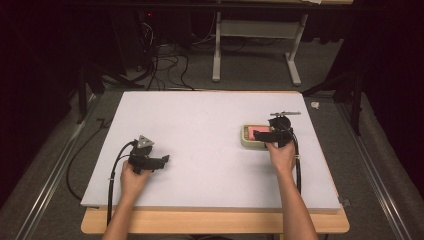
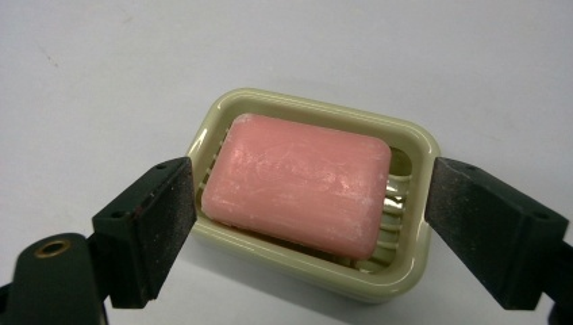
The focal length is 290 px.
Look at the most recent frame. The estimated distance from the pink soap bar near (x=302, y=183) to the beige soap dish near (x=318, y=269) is 4 centimetres.
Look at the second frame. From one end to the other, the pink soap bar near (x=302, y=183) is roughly 7 centimetres.
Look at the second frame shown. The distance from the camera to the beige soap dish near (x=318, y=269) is 12 centimetres.
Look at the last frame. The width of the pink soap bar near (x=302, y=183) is 5 centimetres.
